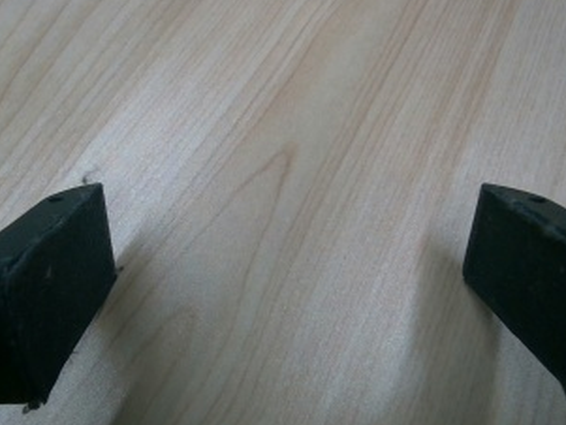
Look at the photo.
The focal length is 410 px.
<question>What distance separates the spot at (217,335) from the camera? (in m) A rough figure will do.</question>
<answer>0.09 meters</answer>
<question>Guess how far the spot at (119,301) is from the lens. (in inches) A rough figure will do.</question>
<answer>4 inches</answer>
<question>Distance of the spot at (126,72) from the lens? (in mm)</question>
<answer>120 millimeters</answer>
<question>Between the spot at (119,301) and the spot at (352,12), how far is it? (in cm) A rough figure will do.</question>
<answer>11 centimeters</answer>
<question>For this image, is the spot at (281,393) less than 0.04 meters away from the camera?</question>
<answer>nope</answer>
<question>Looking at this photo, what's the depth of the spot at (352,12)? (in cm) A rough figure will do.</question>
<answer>14 centimeters</answer>
